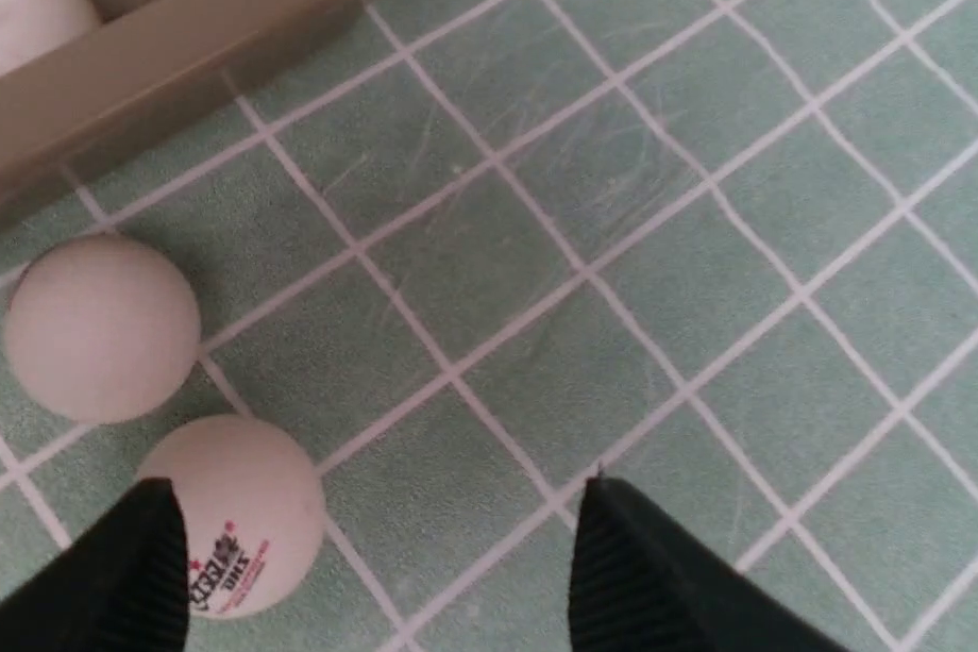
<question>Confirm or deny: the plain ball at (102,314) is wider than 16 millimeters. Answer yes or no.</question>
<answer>yes</answer>
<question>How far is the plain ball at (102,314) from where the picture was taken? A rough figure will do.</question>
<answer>190 millimeters</answer>
